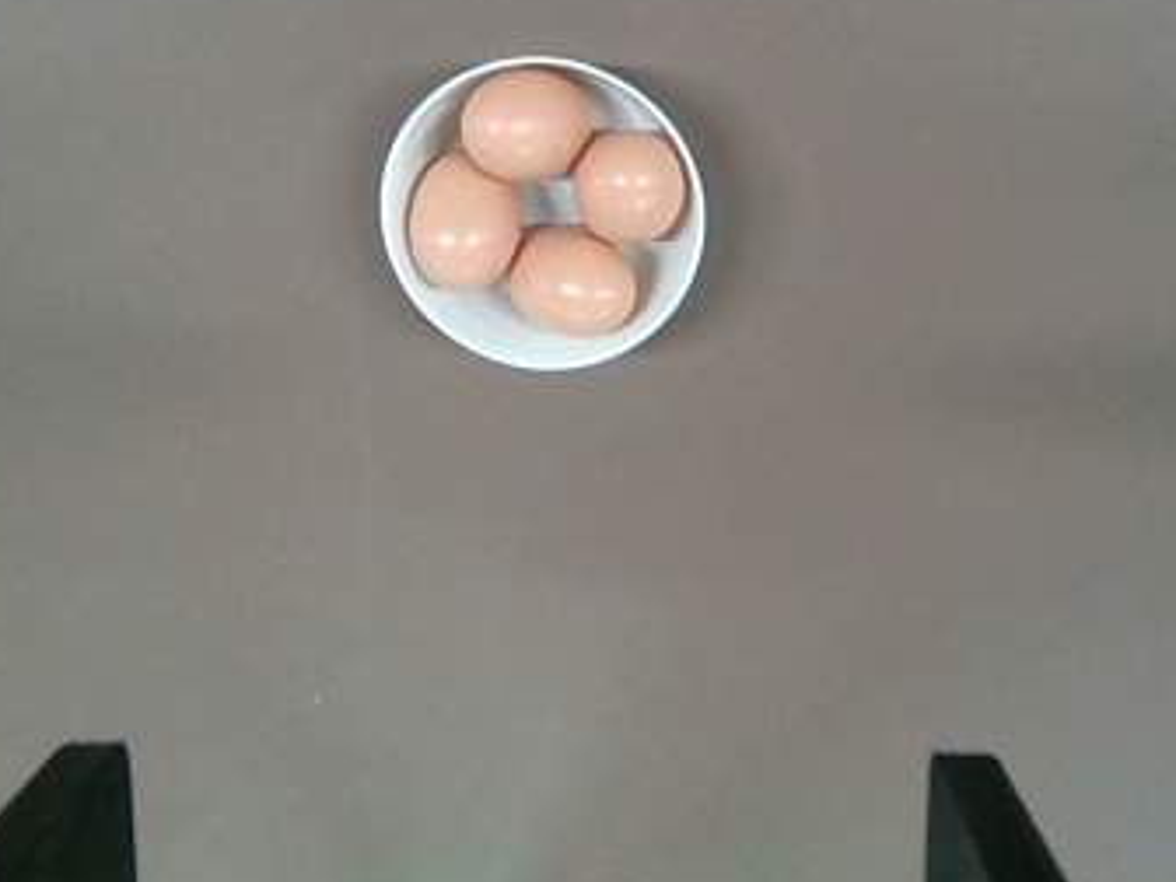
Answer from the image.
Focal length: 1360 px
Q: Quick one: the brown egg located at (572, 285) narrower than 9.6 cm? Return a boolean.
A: True
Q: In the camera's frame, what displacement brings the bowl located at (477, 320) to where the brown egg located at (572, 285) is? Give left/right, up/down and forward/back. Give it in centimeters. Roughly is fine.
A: 4 cm right, 1 cm up, 2 cm back
